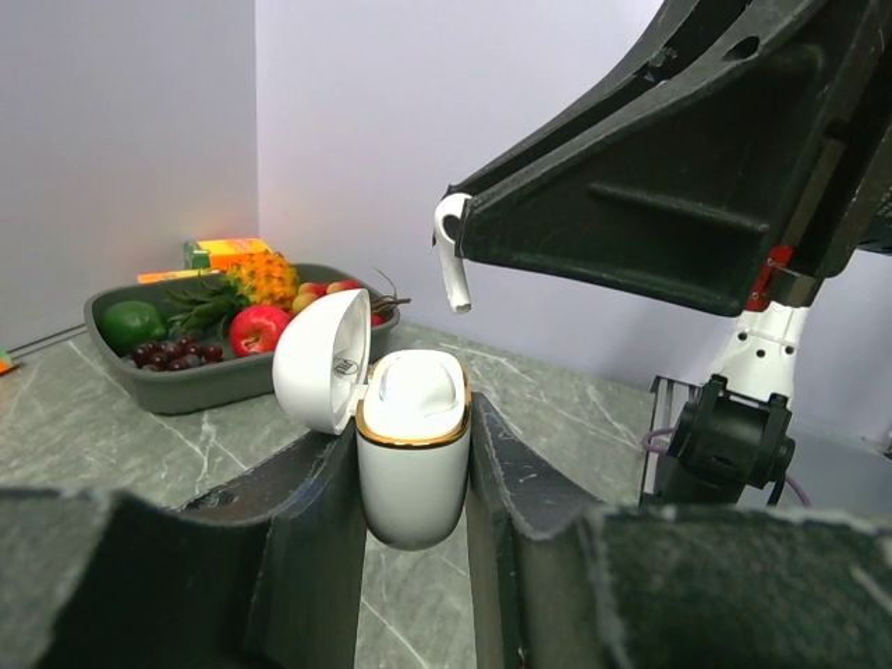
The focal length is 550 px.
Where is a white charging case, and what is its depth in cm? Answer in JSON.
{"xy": [410, 407], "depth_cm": 10.1}
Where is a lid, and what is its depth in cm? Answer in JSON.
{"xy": [321, 358], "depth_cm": 10.6}
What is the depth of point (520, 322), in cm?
84.3
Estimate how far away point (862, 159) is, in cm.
13.4
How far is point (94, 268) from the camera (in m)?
0.746
